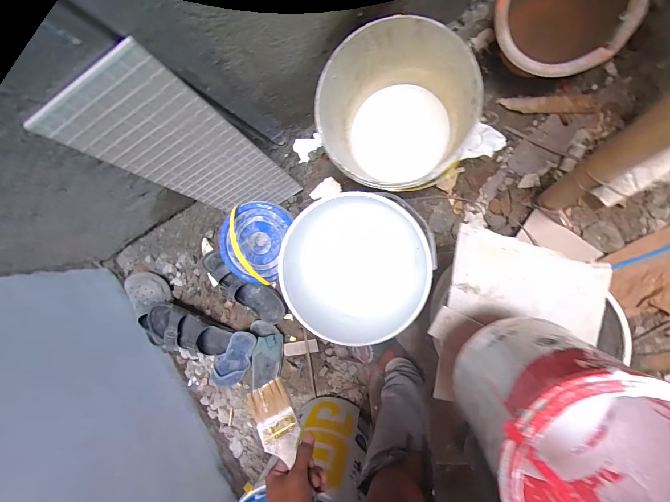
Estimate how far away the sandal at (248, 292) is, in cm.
100.9
